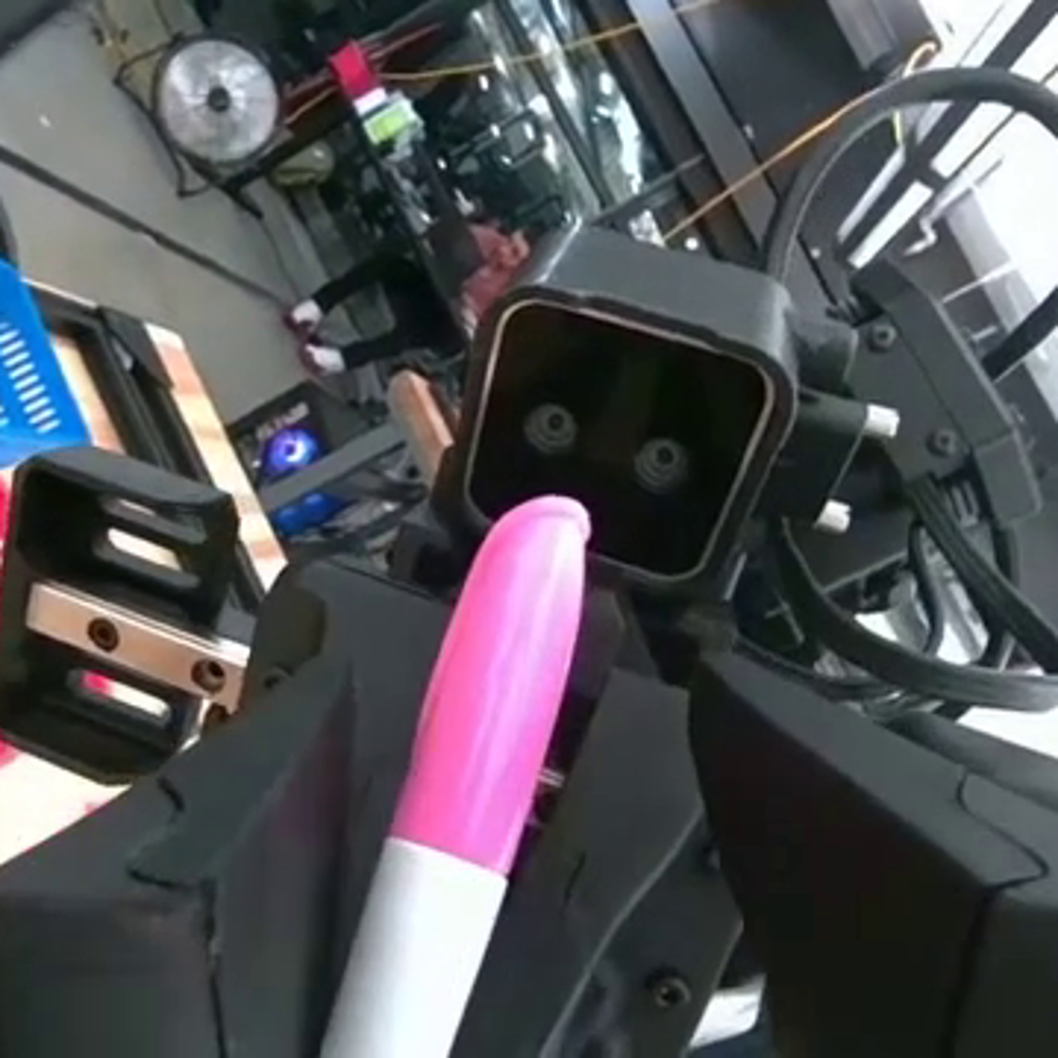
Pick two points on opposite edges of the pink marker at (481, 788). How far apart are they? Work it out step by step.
Actual size ≈ 1.3 cm
Opposite edges: (410, 767), (531, 803)
Size in the image = √((531 - 410)² + (803 - 767)²) = 126 px
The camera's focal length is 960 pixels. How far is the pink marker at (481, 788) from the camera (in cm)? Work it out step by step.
Distance = focal length × actual size / size in the image = 960 × 1.3 / 126 = 9.9 cm
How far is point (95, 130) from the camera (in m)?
3.363
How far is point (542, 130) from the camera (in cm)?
418.9
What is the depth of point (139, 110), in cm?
385.7
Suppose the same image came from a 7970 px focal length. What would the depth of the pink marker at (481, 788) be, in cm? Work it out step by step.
Distance = focal length × actual size / size in the image = 7970 × 1.3 / 126 = 82.2 cm
